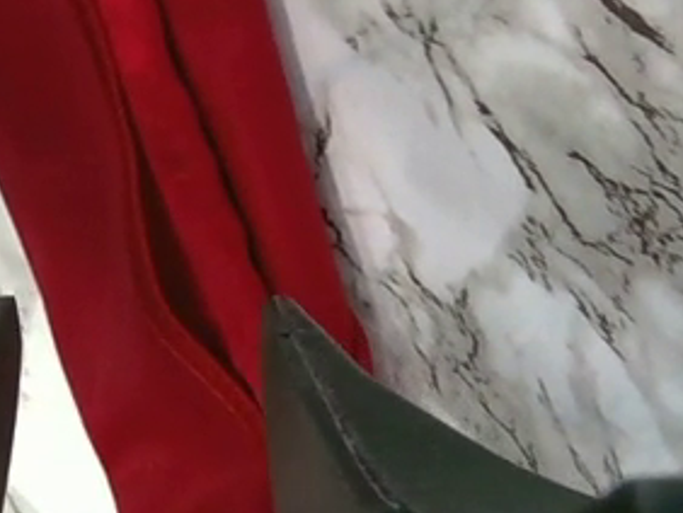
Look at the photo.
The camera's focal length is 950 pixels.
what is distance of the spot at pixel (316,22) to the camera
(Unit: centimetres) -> Estimated at 17.0 centimetres.
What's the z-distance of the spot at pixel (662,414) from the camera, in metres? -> 0.165 metres, roughly.
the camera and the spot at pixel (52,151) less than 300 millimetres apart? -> yes
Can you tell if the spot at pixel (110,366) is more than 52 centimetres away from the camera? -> no
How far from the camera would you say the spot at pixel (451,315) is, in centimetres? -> I'd estimate 18.0 centimetres.
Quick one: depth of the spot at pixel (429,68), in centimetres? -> That's 16.2 centimetres.
